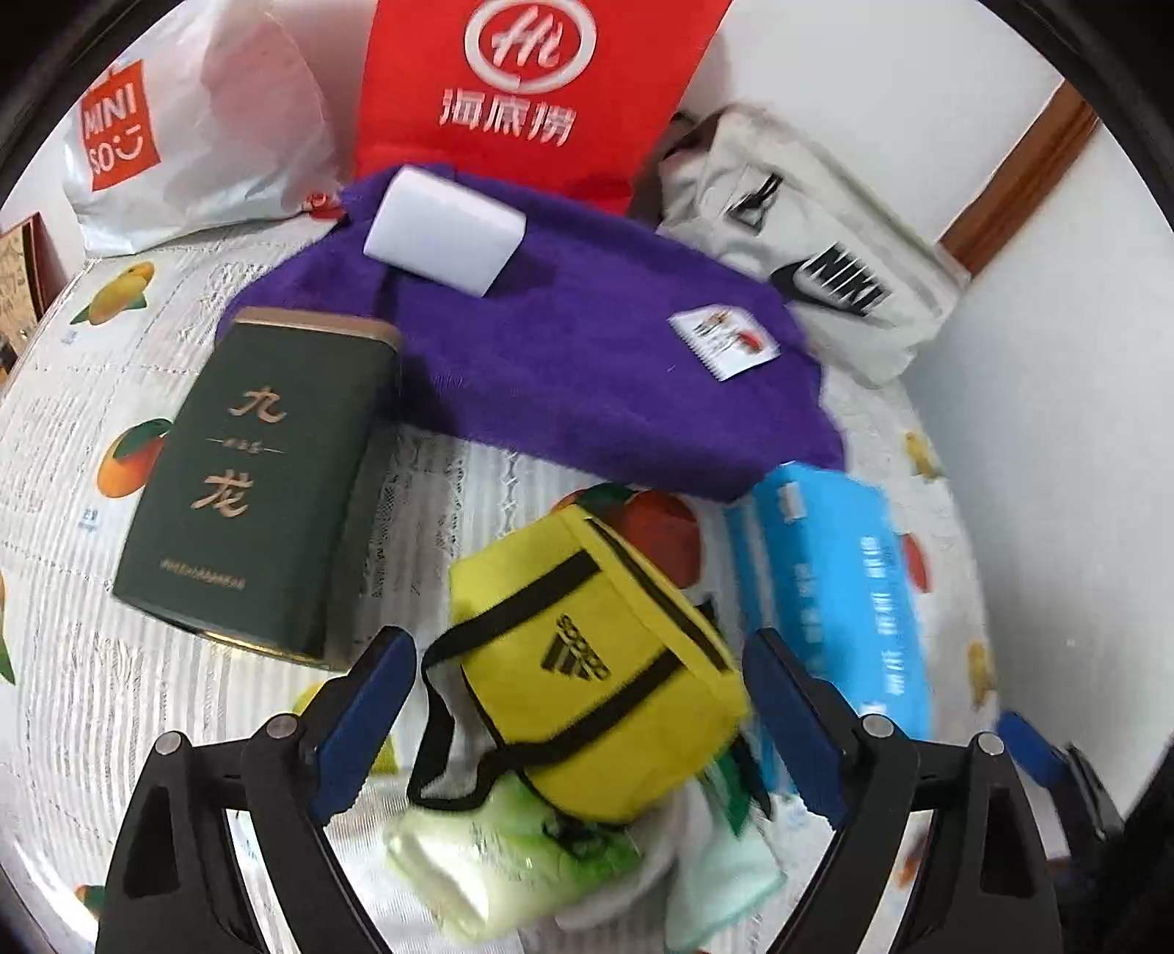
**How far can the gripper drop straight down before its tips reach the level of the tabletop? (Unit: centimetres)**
about 5.7 cm

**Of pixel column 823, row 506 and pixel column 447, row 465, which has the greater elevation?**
pixel column 823, row 506

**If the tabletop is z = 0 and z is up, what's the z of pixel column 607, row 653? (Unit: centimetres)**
about 4.9 cm

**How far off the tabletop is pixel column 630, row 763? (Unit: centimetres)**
about 5.5 cm

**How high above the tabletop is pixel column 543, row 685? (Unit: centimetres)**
about 4.2 cm

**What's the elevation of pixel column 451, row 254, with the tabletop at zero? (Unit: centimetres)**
about 3.7 cm

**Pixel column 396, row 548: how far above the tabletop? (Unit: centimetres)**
about 0.0 cm

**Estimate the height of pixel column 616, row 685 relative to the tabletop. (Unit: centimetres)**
about 5.1 cm

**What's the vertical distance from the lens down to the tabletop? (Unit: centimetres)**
about 18.2 cm

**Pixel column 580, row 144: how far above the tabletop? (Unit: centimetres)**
about 8.7 cm

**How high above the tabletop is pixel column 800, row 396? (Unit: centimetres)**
about 2.8 cm

